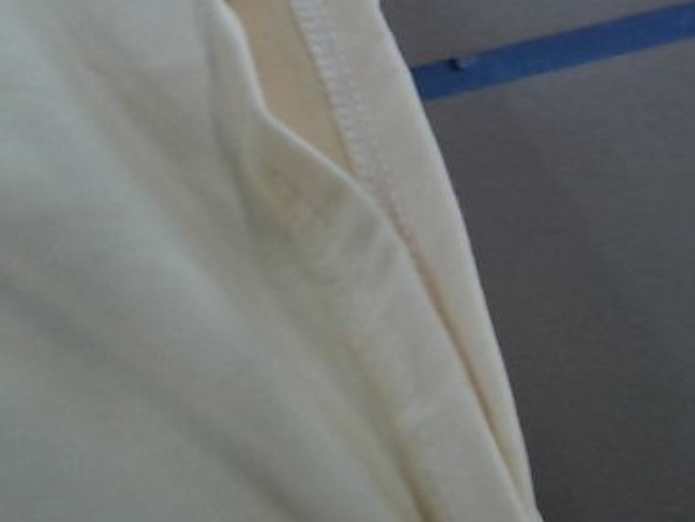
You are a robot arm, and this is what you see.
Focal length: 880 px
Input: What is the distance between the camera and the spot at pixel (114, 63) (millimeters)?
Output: 216 mm.
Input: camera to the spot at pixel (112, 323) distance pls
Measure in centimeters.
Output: 19.0 cm.
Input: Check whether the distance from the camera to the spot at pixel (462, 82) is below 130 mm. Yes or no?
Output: No.
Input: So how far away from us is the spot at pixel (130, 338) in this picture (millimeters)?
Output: 188 mm.
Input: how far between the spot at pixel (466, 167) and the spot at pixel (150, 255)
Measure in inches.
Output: 3.0 in.
